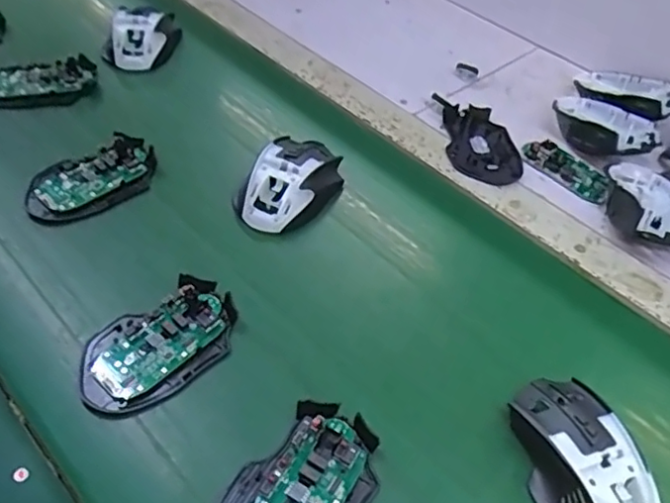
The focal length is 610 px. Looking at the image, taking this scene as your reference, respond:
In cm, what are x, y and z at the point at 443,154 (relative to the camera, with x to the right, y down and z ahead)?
(11.0, -9.7, 61.3)

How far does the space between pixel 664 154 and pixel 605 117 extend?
0.235ft

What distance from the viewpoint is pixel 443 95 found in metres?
0.669

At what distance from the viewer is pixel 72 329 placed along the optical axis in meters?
0.435

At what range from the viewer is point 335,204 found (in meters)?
0.555

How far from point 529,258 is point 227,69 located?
389 millimetres

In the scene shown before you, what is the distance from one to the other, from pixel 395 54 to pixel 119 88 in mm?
320

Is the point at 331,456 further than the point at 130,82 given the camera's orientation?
No

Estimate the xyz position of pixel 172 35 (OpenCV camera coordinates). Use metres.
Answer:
(-0.187, -0.249, 0.701)

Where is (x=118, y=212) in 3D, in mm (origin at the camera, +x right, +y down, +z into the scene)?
(-186, -34, 524)

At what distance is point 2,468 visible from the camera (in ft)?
1.200

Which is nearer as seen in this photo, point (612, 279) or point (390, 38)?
point (612, 279)

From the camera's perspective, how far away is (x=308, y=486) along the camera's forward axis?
368mm

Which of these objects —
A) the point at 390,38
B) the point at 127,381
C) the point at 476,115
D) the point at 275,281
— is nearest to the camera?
the point at 127,381

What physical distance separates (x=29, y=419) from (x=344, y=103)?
0.431 meters

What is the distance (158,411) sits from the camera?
0.404m

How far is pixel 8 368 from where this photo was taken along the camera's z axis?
41.5cm

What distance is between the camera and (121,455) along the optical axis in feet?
1.279

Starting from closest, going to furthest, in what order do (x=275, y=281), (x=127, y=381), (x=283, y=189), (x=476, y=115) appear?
(x=127, y=381) → (x=275, y=281) → (x=283, y=189) → (x=476, y=115)

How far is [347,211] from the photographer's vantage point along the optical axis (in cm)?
55.1

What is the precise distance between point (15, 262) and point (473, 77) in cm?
52.0

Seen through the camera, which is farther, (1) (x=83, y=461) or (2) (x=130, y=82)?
(2) (x=130, y=82)

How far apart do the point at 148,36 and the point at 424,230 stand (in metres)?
0.385
